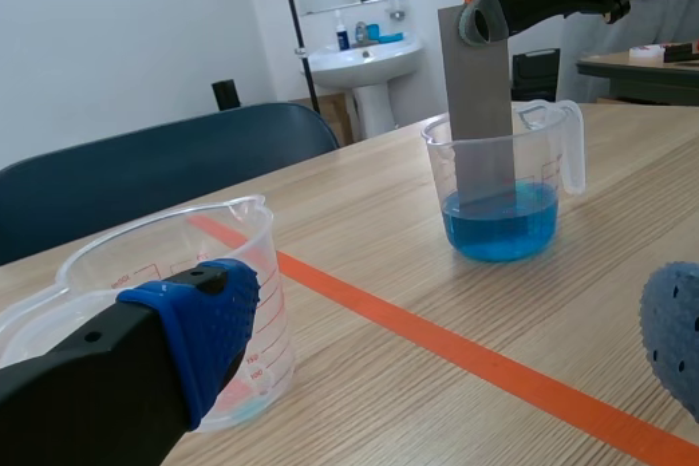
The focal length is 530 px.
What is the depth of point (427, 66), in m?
2.39
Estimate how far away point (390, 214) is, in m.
0.47
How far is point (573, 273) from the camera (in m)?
0.33
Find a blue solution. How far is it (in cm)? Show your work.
Location: (497, 229)
Edges: (446, 232), (556, 215)
Span in the image = √((556 − 446)² + (232 − 215)²) = 111 px
Real span ≈ 7.3 cm
Distance = focal length × real span / span in the image = 530 × 7.3 / 111 = 34.9 cm
